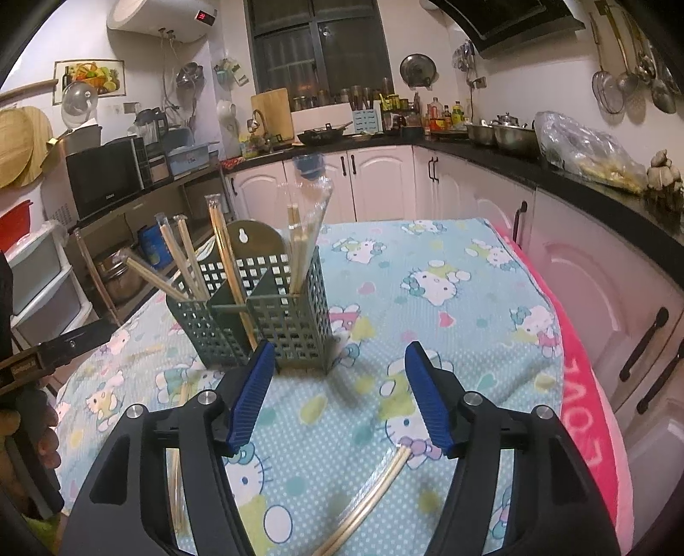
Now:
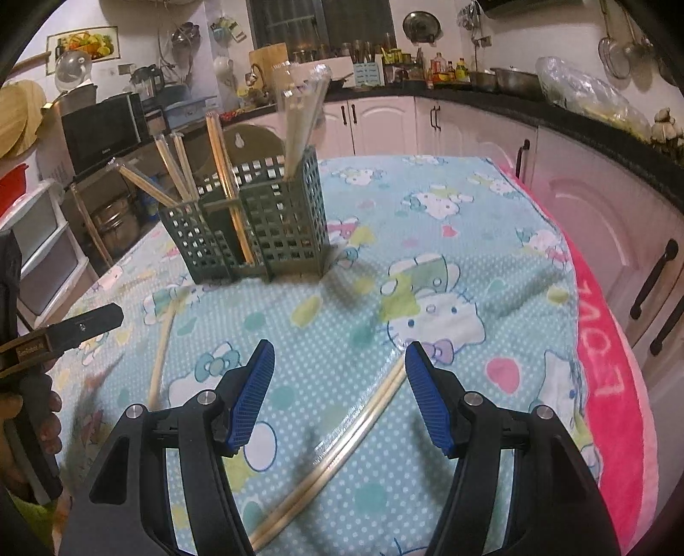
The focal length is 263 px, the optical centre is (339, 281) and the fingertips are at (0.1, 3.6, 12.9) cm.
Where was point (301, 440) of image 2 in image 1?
[312, 520]
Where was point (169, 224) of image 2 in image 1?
[178, 315]
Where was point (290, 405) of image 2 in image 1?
[302, 493]
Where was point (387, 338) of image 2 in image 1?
[385, 436]
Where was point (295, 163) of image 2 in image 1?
[301, 281]
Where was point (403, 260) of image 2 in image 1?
[401, 359]
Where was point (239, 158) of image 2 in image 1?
[243, 252]
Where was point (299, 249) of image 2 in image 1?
[305, 351]
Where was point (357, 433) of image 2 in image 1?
[359, 515]
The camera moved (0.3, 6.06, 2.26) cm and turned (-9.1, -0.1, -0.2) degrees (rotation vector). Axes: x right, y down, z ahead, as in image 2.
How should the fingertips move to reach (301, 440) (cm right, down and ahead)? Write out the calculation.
In image 1: (312, 520)
Lens distortion: too large to triangulate
Depth ≈ 14.6 cm
Right of the camera ≈ -2.5 cm
Down from the camera ≈ 10.3 cm
From the fingertips = (right, down, depth) − fingertips = (-2.5, 10.3, 14.6) − (0.1, 3.6, 12.9) = (-2.6, 6.7, 1.7) cm
Between the fingers? no
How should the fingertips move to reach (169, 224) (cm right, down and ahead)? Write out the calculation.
In image 1: (178, 315)
Lens distortion: too large to triangulate
Depth ≈ 24.4 cm
Right of the camera ≈ -19.0 cm
Down from the camera ≈ -6.3 cm
From the fingertips = (right, down, depth) − fingertips = (-19.0, -6.3, 24.4) − (0.1, 3.6, 12.9) = (-19.1, -9.9, 11.5) cm
Between the fingers? no
